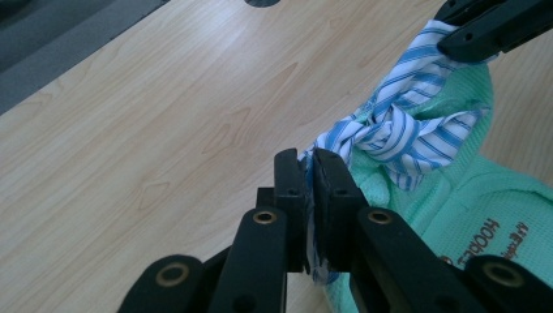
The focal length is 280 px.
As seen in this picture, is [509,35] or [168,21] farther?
[168,21]

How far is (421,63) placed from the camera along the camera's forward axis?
0.358 ft

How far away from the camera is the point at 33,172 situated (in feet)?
0.818

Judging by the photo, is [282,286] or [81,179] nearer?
[282,286]

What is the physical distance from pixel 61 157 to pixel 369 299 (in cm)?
29.0

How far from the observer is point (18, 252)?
0.219 m

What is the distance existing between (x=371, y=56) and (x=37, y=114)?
1.113 feet

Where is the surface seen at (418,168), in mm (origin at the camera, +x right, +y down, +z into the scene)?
(57, 5, 113)

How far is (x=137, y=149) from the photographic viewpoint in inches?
10.03

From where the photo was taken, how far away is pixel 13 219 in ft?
0.760

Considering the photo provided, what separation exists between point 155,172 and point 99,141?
68 millimetres

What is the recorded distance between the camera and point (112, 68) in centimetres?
29.9

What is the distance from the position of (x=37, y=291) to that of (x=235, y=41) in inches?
11.00

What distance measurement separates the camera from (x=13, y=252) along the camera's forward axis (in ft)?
0.722

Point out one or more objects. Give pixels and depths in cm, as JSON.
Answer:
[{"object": "striped cloth", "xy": [390, 133], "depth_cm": 10.0}]

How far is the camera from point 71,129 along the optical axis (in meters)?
0.268

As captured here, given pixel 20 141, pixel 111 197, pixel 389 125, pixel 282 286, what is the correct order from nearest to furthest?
pixel 282 286
pixel 389 125
pixel 111 197
pixel 20 141

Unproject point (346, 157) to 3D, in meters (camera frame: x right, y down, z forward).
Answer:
(0.024, 0.000, 0.099)
